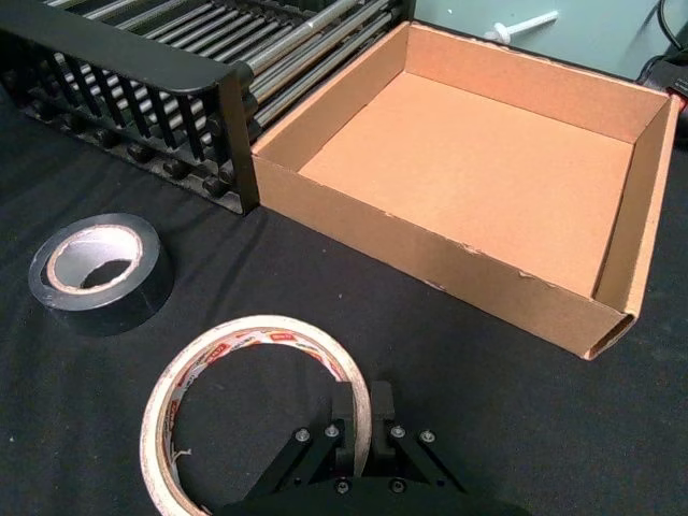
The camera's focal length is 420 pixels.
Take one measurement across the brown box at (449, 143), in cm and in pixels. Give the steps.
Real span: about 20.2 cm
Edge pixels: (326, 85), (653, 239)
Span in the image = sqrt((653 - 326)^2 + (239 - 85)^2) = 361 px
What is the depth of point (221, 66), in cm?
19.0
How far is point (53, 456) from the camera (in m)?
0.17
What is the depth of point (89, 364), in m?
0.19
